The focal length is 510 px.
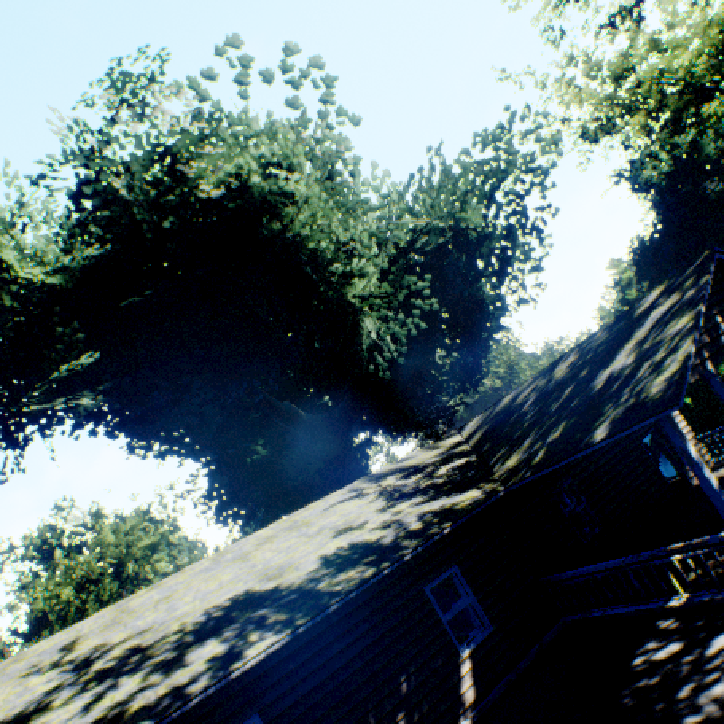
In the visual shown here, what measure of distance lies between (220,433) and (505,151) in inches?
700

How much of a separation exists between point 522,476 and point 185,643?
23.8 ft

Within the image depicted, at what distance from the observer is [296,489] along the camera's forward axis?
83.5 feet

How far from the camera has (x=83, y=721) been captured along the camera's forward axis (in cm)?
714

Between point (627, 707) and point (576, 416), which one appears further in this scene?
point (576, 416)

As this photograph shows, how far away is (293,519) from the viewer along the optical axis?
14.7 meters

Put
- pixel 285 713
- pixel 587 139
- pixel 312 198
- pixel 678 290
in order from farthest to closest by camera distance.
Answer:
1. pixel 587 139
2. pixel 312 198
3. pixel 678 290
4. pixel 285 713

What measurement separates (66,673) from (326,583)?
16.5 feet

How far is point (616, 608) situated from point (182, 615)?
909cm

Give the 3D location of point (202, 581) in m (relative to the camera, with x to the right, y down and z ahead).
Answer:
(-3.73, 5.20, 11.76)

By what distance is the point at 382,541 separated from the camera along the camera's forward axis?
10.2 meters

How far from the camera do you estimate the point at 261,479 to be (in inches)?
1058

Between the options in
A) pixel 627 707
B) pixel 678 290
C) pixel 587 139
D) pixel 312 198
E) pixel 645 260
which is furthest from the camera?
pixel 645 260

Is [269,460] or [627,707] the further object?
[269,460]

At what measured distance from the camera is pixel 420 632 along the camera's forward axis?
987cm

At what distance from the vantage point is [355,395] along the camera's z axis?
24358 millimetres

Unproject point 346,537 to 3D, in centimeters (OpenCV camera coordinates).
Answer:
(-35, 404, 1138)

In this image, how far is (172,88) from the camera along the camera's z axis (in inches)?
929

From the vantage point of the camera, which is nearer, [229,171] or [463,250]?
[229,171]

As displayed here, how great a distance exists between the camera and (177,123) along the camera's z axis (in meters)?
21.8

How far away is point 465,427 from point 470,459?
14.9ft

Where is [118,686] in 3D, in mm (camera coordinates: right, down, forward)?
(-3863, 5184, 7860)

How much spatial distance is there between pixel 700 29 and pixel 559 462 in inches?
976
